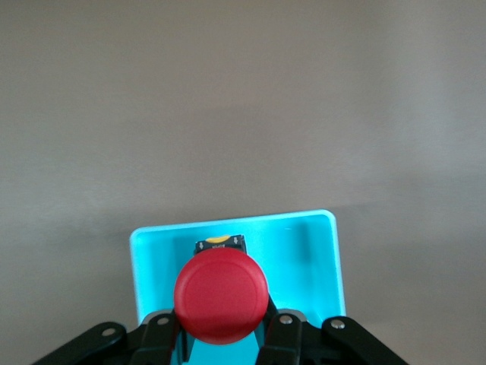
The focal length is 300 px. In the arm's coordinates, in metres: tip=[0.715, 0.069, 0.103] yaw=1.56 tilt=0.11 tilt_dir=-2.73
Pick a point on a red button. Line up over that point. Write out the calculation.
Red button: pixel (221, 296)
Going straight down, the gripper lands at: (226, 297)
Error right in the image ≈ 0.004 m
Error up in the image ≈ 0.017 m
Image right, in the arm's axes = (cos(yaw), sin(yaw)) = (cos(1.56), sin(1.56)) = (0.011, 1.000)
Image up, in the arm's axes = (-sin(yaw), cos(yaw)) = (-1.000, 0.011)
Move = error right × image right + error up × image up = 0.004 × (0.011, 1.000) + 0.017 × (-1.000, 0.011) = (-0.017, 0.004) m
Target = tip + move = (0.715, 0.069) + (-0.017, 0.004) = (0.698, 0.073) m
Distance to move = √((-0.017)² + 0.004²) = 0.017 m
Lined up before moving (within 0.02 m)? 0.017 < 0.02, so yes
